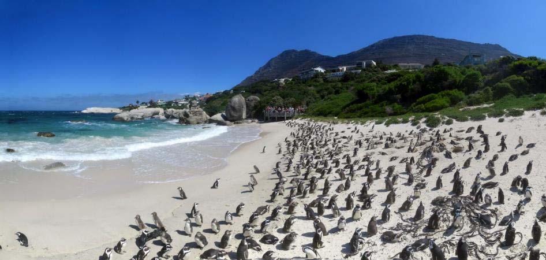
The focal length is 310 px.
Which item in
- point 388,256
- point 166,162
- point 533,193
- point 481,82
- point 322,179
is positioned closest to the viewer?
point 388,256

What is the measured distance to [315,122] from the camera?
3775 centimetres

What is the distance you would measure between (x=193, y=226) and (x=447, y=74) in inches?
1340

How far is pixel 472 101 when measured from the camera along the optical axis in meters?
26.1

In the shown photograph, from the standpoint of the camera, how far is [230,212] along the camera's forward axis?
9.05 meters

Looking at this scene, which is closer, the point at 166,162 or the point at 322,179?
the point at 322,179

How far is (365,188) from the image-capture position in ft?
30.6

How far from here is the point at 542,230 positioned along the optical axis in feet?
20.2

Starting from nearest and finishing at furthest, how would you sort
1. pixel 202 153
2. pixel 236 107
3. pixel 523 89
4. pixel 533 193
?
1. pixel 533 193
2. pixel 202 153
3. pixel 523 89
4. pixel 236 107

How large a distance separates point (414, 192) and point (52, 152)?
803 inches

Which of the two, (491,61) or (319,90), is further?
(319,90)

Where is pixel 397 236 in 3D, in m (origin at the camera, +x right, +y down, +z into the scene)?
(2.76, 2.35, 6.77)

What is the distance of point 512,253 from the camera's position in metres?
5.75

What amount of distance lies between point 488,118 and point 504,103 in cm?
484

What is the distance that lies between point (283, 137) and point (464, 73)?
23.0 m

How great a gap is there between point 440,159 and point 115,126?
47.8 metres

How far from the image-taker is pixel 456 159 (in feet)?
39.9

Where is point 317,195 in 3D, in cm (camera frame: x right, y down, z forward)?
(151, 220, 1032)

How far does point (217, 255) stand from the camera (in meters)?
6.27

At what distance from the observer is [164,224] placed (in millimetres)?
8281

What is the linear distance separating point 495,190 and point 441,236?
3103mm

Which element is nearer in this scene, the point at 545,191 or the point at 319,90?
the point at 545,191

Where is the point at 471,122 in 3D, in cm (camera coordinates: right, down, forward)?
(1221, -48, 1880)
